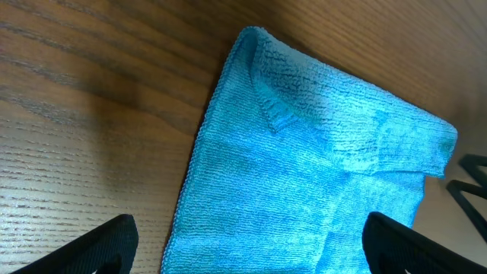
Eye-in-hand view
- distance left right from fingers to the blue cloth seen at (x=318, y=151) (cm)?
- 6.3 centimetres to the right.
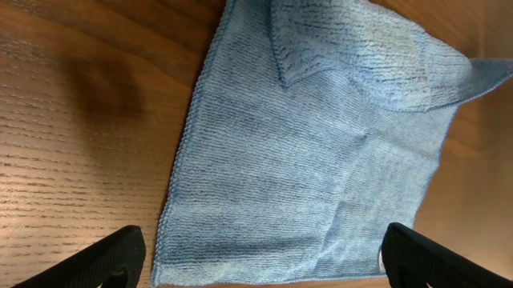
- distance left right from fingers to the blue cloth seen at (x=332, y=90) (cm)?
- 5.6 centimetres to the right.
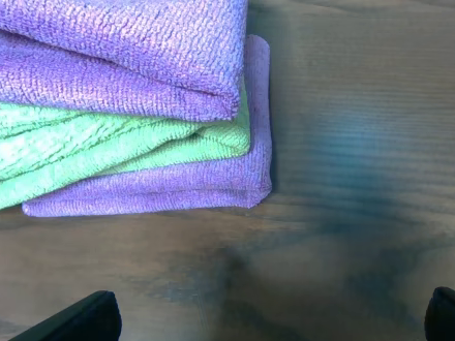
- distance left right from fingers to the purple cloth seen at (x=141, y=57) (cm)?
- 4.4 centimetres to the left.
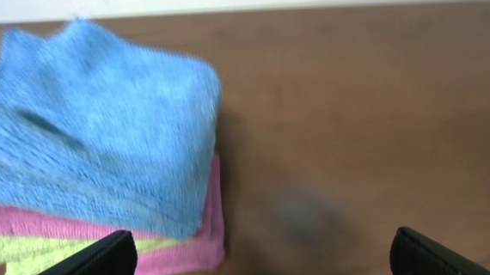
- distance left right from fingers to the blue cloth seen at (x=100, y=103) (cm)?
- 11.1 centimetres to the left.
